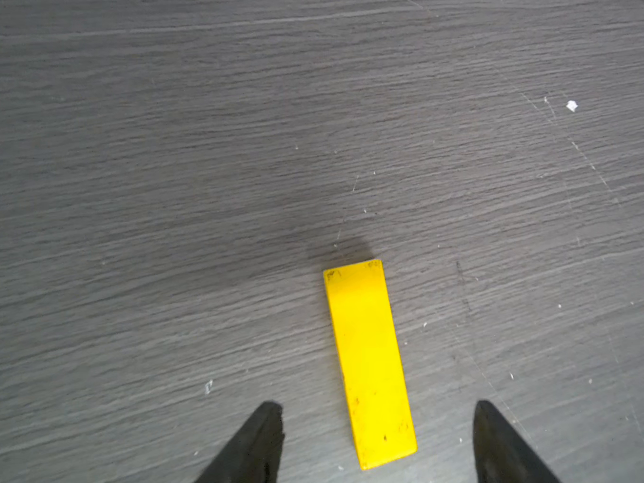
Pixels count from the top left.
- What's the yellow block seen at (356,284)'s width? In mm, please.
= 27
